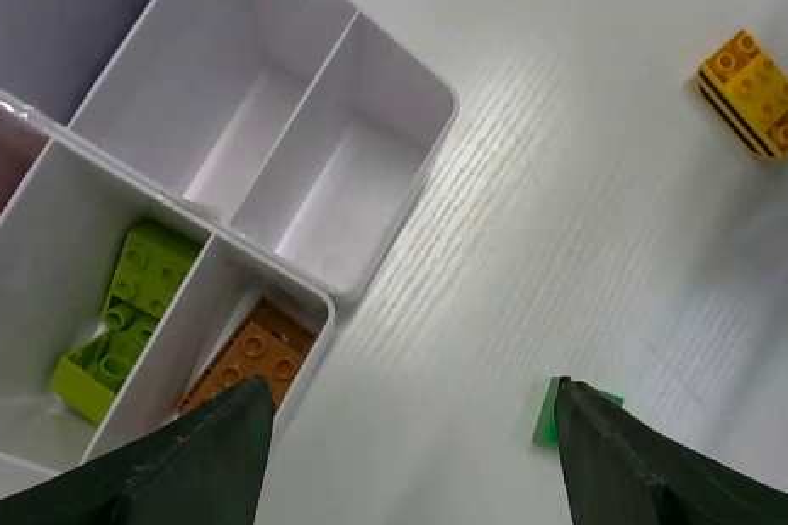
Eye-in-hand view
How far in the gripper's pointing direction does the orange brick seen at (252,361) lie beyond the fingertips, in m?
0.085m

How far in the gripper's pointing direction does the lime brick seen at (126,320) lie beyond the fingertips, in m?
0.101m

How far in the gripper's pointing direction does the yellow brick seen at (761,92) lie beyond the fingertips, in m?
0.218m

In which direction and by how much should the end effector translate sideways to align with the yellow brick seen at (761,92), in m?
0.171m right

